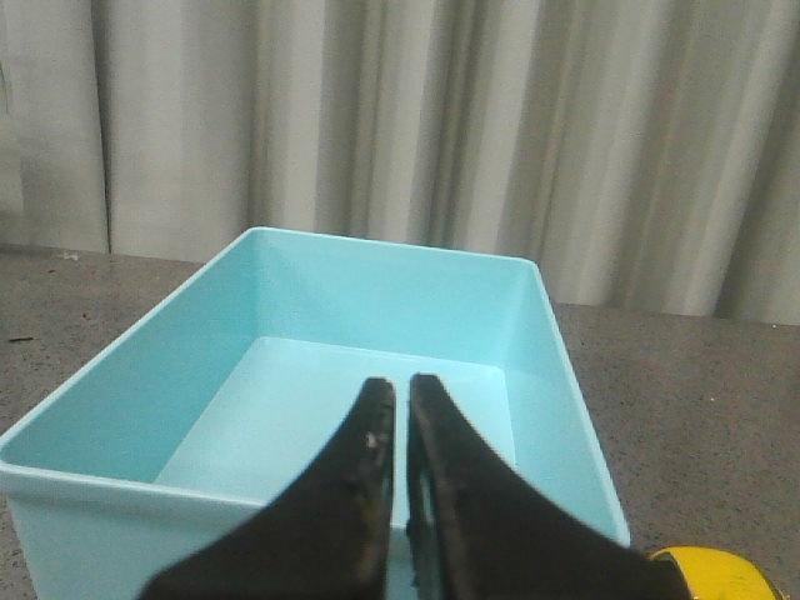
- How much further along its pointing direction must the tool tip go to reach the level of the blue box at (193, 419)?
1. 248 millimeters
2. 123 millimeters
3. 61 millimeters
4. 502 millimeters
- 1
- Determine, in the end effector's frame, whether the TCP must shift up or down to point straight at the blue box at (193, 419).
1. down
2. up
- 1
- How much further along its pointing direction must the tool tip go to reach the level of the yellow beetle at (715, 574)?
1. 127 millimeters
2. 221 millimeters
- 1
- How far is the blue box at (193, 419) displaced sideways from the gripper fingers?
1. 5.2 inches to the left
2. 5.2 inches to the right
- 1
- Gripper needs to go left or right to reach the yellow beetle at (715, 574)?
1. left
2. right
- 2
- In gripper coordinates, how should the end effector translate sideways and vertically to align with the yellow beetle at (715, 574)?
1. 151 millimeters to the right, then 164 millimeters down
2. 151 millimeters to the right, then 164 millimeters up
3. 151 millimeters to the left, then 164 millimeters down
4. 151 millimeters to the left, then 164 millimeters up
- 1
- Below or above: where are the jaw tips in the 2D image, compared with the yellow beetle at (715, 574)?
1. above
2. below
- 1
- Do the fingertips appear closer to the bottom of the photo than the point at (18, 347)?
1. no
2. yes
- 2
